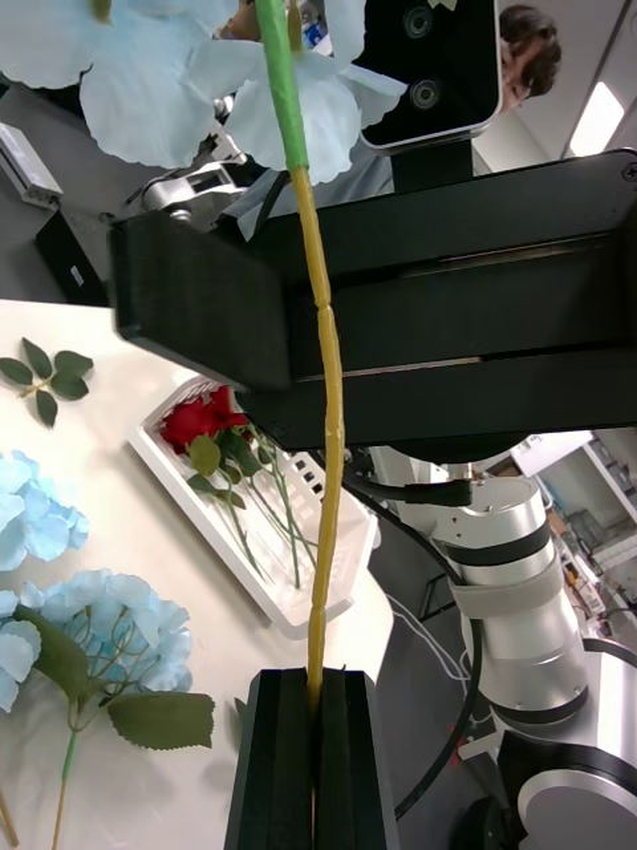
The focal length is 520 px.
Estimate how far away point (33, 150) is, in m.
2.387
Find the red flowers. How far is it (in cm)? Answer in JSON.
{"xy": [199, 423], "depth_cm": 70.6}
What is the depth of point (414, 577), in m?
3.178
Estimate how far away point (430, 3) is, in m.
0.144
